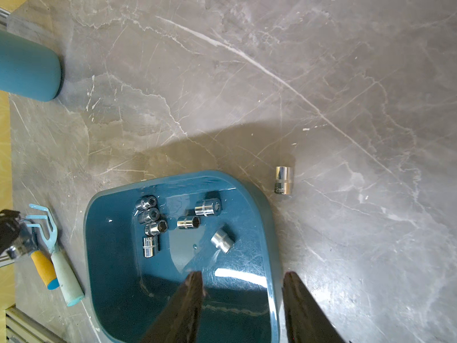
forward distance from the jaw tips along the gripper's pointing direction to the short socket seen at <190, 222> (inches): 5
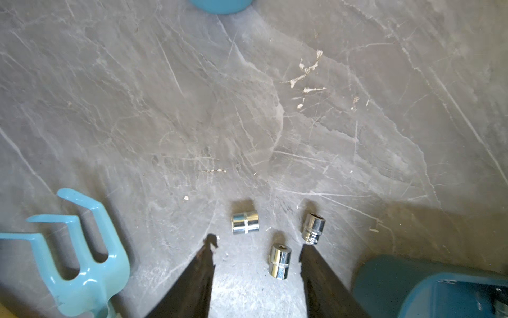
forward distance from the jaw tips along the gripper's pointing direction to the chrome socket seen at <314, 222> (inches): 3
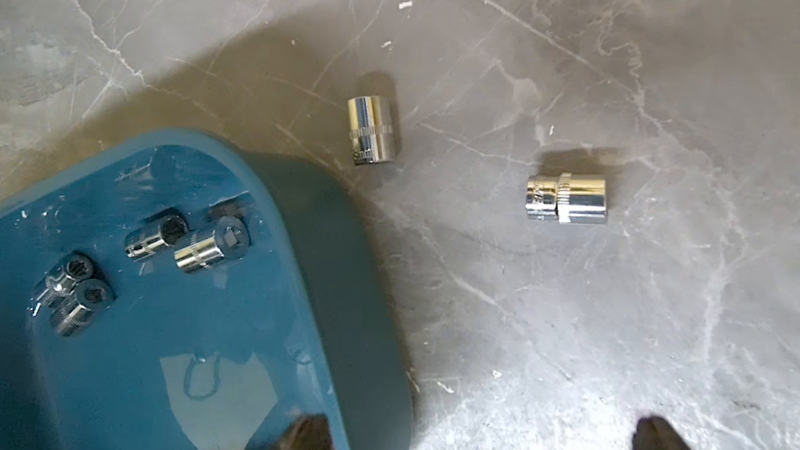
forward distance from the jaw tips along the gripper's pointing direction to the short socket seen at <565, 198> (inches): 4
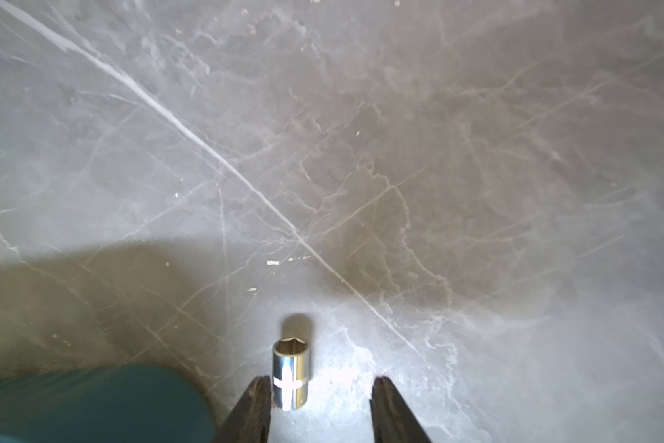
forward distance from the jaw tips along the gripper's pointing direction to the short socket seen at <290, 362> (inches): 1
